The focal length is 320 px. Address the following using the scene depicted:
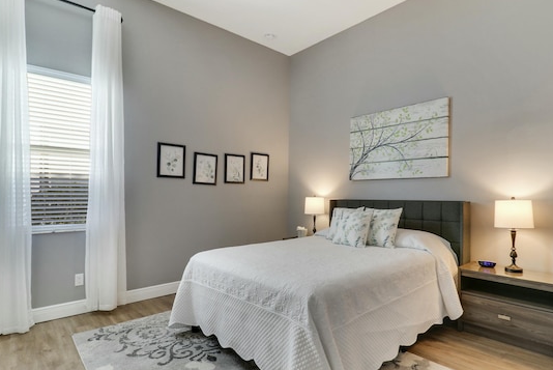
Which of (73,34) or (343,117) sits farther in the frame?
(343,117)

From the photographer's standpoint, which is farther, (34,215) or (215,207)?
(215,207)

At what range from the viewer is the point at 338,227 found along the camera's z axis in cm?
330

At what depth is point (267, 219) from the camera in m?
4.83

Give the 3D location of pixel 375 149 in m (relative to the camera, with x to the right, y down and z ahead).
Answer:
(1.22, -0.43, 3.85)

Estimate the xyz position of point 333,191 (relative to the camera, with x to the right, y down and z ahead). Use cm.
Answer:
(81, 9, 440)

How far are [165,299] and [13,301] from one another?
1.35 m

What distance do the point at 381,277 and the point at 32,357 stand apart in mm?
2573

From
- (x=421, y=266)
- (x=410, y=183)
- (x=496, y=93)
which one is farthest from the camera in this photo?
(x=410, y=183)

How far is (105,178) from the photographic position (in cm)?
323

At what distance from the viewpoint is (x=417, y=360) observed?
2206 mm

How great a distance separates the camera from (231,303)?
2.16 meters

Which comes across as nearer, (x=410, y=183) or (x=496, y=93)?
(x=496, y=93)

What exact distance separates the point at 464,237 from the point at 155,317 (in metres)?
3.03

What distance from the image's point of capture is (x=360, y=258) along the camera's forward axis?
2470mm

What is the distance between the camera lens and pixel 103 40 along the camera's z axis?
3.30 metres

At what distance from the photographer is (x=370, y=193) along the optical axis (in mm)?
3914

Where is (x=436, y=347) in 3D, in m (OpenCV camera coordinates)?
(1.27, 1.29, 2.42)

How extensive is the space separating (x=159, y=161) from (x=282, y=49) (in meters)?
2.58

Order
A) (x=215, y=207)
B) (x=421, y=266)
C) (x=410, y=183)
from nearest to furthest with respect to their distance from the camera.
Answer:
(x=421, y=266), (x=410, y=183), (x=215, y=207)

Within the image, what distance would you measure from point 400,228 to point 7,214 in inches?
143

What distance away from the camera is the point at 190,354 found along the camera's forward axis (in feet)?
7.64

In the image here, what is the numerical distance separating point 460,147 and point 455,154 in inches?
3.4
